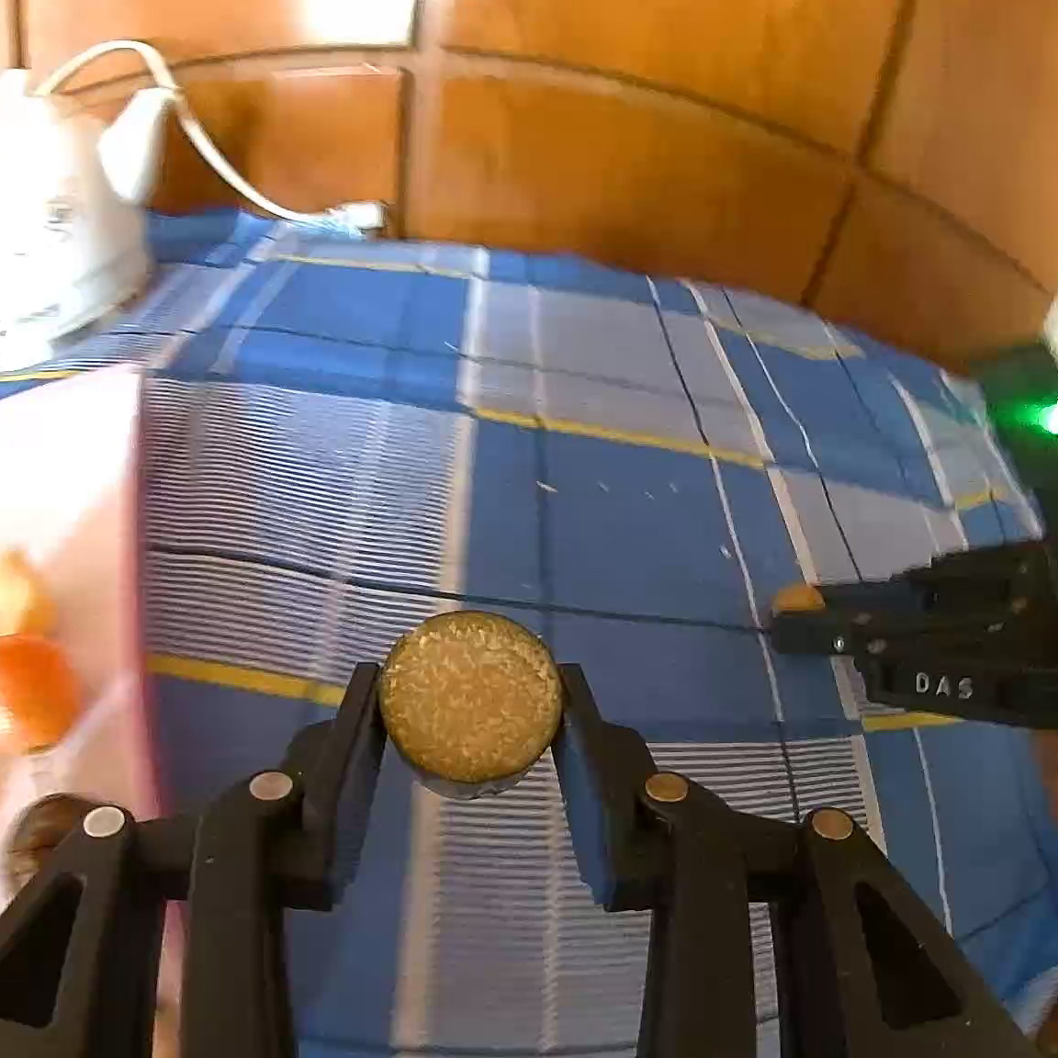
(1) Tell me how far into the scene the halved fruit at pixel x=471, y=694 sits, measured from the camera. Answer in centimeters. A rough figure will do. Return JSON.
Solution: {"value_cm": 10}
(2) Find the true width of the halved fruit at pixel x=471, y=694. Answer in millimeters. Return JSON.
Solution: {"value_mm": 34}
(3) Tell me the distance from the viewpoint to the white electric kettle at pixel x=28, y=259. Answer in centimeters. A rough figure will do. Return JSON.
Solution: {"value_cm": 23}
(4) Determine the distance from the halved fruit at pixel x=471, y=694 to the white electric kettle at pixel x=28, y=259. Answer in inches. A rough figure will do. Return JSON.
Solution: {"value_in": 14}
